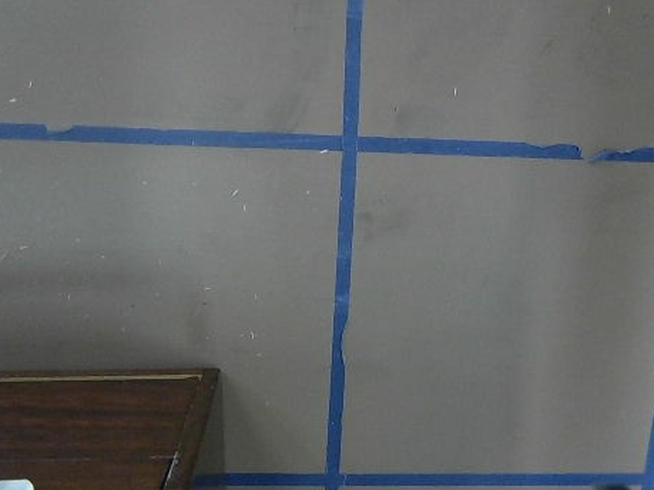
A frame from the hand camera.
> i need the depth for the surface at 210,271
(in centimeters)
43.8 centimetres
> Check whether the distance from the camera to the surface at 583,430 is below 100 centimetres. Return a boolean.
True
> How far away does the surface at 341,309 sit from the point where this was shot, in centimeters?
44.8 centimetres
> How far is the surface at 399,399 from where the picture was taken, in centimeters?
46.4 centimetres
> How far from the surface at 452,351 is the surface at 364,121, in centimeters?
16.9 centimetres
